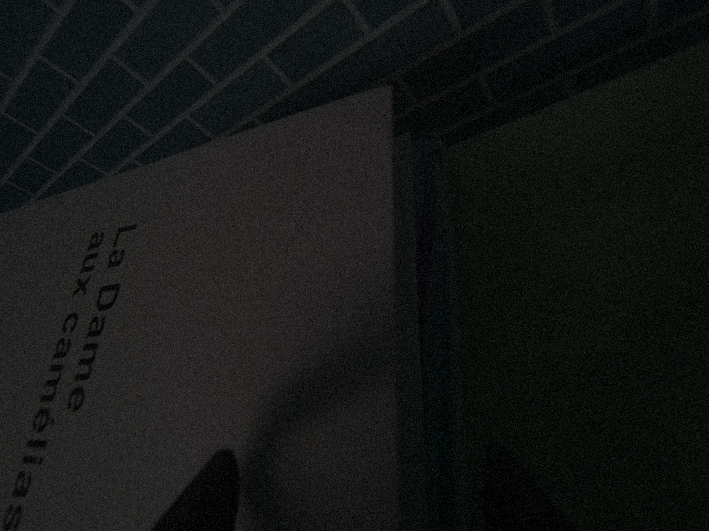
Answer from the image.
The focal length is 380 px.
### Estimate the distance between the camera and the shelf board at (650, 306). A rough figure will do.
11cm

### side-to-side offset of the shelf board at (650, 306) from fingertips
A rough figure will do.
Right 9cm

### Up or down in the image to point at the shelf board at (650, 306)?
Up

